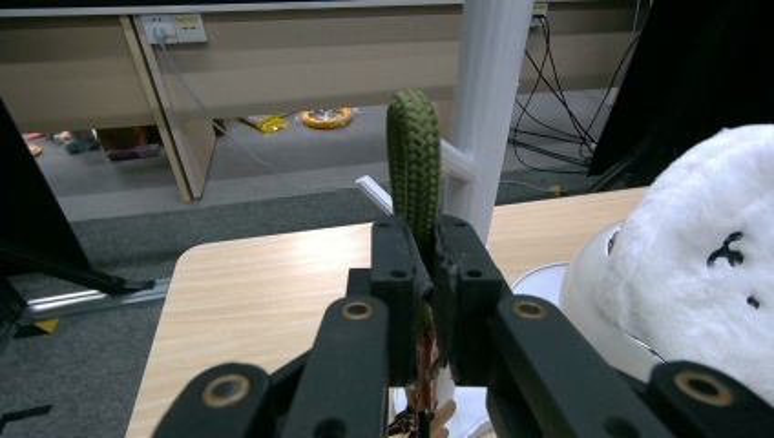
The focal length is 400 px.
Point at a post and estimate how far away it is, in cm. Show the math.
Pixel: (491, 101)
Endpoints: (453, 113), (507, 122)
Size in the image = sqrt((507 - 453)**2 + (122 - 113)**2) = 55 px
Physical size ~ 1.8 cm
Depth = focal length * physical size / size in the image = 400 * 1.8 / 55 = 13.1 cm
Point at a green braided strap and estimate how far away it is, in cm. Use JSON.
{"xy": [413, 172], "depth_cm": 9.5}
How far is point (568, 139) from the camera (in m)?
2.002
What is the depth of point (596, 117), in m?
1.941
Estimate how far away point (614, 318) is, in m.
0.207
